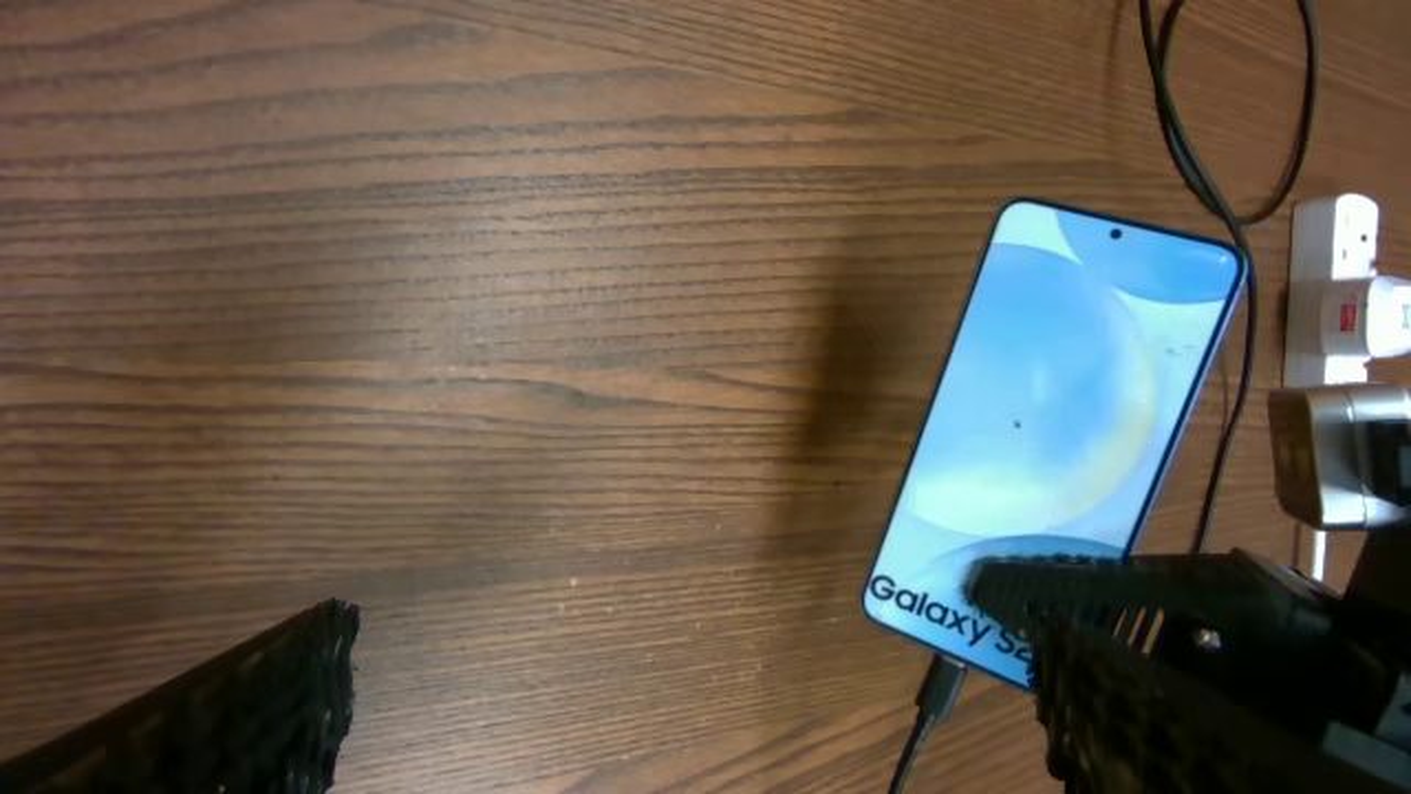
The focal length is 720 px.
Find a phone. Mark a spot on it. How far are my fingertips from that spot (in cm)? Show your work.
Where the fingertips would meet: pixel (699, 652), depth ~ 9.5 cm
Phone: pixel (1105, 294), depth ~ 23.0 cm
Ahead = object depth - fingertip depth = 23.0 - 9.5 = 13.5 cm
Right of the fingertips ~ 13.0 cm
Down from the fingertips ~ -6.8 cm
Distance = sqrt(ahead**2 + right**2 + down**2) = sqrt(13.5**2 + 13.0**2 + (-6.8)**2) = 19.9 cm
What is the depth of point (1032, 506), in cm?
23.8
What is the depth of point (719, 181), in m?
0.296
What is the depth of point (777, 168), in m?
0.307
